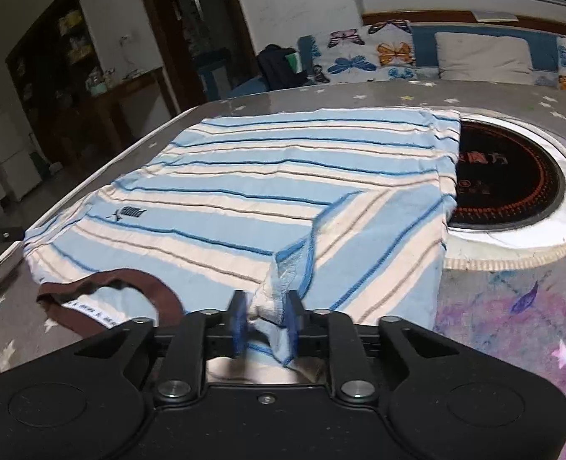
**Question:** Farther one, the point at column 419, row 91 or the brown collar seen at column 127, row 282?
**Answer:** The point at column 419, row 91.

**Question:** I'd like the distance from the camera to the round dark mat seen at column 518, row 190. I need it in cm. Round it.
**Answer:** Approx. 22 centimetres.

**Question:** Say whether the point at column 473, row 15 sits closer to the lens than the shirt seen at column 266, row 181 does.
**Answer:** No.

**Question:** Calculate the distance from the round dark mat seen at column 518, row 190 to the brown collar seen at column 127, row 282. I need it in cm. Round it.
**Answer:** Approx. 34 centimetres.

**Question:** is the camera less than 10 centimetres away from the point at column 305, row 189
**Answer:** No.

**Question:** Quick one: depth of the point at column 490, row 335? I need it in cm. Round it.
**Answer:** Approx. 13 centimetres.

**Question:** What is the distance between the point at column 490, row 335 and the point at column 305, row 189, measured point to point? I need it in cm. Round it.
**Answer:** Approx. 19 centimetres.

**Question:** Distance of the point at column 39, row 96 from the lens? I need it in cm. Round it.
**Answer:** Approx. 302 centimetres.

